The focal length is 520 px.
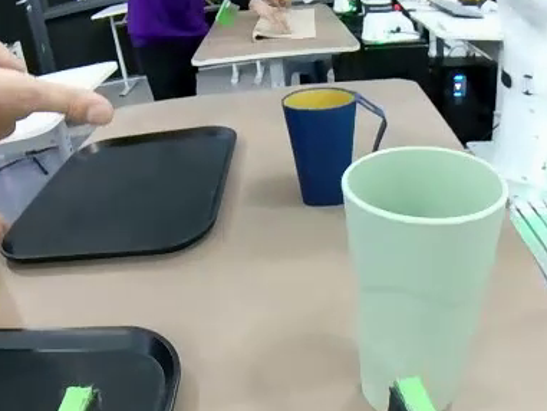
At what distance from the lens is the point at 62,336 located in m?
0.402

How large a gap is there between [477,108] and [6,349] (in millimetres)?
2907

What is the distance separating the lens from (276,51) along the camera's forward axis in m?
1.787

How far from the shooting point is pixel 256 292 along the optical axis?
44.9 cm

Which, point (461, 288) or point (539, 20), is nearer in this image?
point (461, 288)

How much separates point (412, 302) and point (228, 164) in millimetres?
452

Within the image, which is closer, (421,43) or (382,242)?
(382,242)

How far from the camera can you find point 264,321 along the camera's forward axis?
0.414 m

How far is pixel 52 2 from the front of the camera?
4327mm

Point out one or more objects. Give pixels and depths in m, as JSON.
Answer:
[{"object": "pale green tumbler", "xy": [424, 273], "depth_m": 0.246}]

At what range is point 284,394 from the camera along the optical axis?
343mm

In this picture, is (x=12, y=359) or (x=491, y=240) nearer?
(x=491, y=240)

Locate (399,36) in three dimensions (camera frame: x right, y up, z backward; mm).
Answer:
(474, 634, -1845)

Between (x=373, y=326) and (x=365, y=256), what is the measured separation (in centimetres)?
4.8

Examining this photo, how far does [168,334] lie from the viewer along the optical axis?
1.349 ft

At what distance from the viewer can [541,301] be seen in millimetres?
394

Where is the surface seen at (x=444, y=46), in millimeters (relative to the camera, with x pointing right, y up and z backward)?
(984, 922, -2803)

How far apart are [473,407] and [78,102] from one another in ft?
1.004
